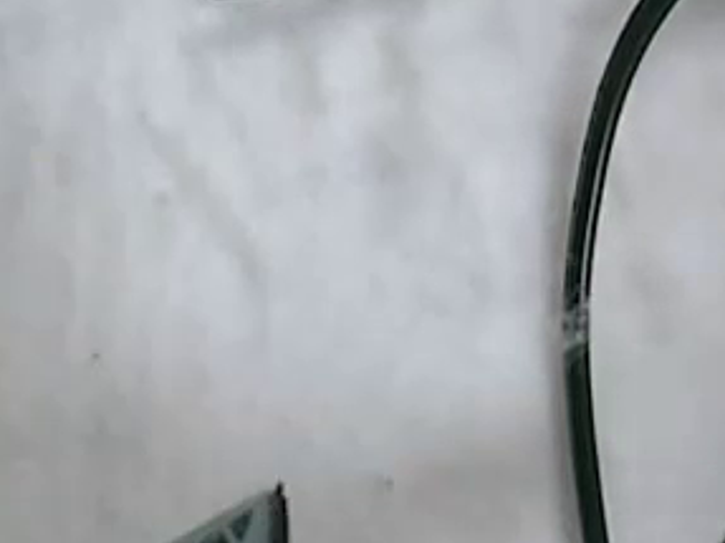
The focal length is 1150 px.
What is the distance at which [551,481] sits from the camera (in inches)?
5.77

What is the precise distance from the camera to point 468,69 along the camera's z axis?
15.3cm

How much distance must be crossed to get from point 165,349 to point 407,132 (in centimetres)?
4.4

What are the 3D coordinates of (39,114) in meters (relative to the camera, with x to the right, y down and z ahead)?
(-0.046, -0.022, 0.164)

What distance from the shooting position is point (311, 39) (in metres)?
0.158

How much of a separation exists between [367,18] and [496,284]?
0.040 meters

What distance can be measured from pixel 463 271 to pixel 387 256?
0.010m

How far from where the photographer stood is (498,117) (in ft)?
0.499

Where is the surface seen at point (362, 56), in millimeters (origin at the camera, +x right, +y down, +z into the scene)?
(0, -29, 156)

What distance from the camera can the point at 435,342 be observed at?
151mm

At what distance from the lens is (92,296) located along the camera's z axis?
0.525 ft

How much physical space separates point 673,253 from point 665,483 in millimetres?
29

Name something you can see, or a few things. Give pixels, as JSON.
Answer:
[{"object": "black cable", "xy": [587, 465]}]

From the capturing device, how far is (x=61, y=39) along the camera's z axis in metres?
0.165

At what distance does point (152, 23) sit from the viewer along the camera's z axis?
0.532ft
